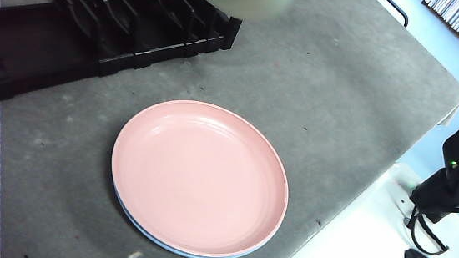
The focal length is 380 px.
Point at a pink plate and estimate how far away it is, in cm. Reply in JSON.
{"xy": [201, 181], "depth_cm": 44.9}
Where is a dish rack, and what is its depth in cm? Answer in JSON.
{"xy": [73, 37], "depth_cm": 48.0}
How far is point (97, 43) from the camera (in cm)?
44.8
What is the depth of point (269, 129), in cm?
55.8
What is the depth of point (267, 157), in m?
0.494
